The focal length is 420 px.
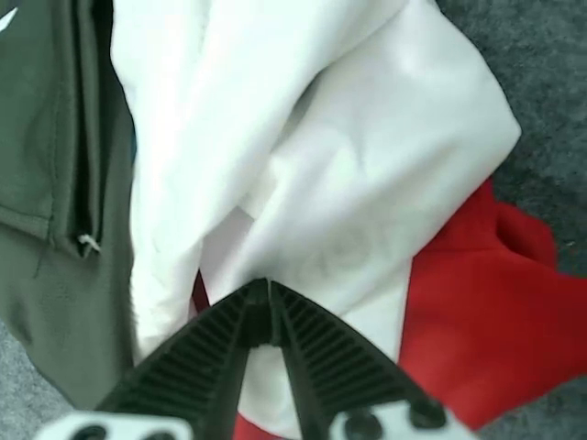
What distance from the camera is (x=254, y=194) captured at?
4.89 inches

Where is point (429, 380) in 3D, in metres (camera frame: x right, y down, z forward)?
(0.050, 0.056, 0.143)

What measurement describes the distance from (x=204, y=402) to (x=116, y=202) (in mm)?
73

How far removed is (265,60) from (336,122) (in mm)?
28

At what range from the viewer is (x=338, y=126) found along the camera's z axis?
122mm

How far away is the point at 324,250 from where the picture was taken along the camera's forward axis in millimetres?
134

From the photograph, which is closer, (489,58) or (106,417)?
(106,417)

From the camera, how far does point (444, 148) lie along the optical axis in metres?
0.12

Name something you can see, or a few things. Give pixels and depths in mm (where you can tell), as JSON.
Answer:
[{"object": "white shirt", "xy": [367, 182], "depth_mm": 123}, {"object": "red shirt", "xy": [495, 312], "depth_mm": 141}, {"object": "dark green shirt", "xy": [47, 182]}]

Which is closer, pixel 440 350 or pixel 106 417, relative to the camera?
pixel 106 417

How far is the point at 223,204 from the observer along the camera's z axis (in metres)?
0.12

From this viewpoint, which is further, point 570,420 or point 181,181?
point 570,420

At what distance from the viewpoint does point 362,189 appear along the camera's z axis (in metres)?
0.12

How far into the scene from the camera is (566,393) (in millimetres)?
202

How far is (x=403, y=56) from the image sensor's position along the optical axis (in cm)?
12.2

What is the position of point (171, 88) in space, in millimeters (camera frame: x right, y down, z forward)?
(-31, -35, 114)

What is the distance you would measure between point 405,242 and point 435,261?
1.7 centimetres

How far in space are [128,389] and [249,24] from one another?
0.09 metres
